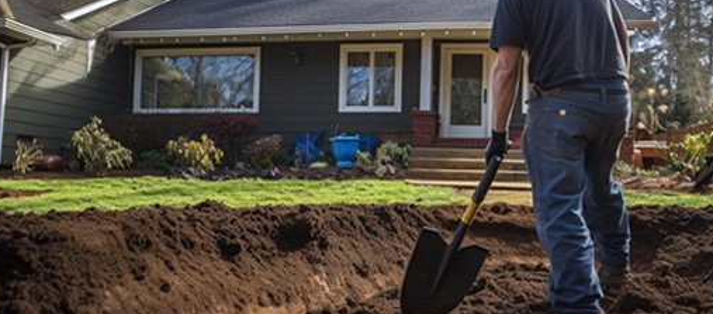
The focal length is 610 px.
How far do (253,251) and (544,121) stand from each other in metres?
1.82

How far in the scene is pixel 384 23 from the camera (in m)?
11.7

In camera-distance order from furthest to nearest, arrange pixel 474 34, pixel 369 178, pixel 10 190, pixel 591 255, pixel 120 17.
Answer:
1. pixel 120 17
2. pixel 474 34
3. pixel 369 178
4. pixel 10 190
5. pixel 591 255

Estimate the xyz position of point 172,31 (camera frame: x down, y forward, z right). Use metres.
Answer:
(-2.52, 12.63, -3.67)

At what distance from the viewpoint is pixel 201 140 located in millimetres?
11562

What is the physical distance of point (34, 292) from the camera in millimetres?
2513

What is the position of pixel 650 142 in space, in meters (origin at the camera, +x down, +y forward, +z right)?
(-0.36, 15.19, 7.59)

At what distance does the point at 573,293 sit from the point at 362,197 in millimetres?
4488

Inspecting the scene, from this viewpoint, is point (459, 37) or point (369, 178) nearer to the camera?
point (369, 178)

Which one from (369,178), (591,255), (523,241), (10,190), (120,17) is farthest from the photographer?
(120,17)

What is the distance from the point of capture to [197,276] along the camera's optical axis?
121 inches

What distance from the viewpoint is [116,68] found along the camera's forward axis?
13482 millimetres

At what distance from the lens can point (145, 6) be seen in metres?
15.0

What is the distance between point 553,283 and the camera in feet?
8.25

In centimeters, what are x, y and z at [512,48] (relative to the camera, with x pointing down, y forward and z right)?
(-47, 258, 67)

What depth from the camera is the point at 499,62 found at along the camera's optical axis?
103 inches

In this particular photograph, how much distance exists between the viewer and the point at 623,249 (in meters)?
3.01

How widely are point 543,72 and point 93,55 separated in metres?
12.2

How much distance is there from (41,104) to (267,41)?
4379 millimetres

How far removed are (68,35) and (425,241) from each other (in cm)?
1068

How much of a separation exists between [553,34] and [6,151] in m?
11.1

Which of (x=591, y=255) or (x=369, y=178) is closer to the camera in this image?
(x=591, y=255)

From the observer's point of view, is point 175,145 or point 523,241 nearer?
point 523,241
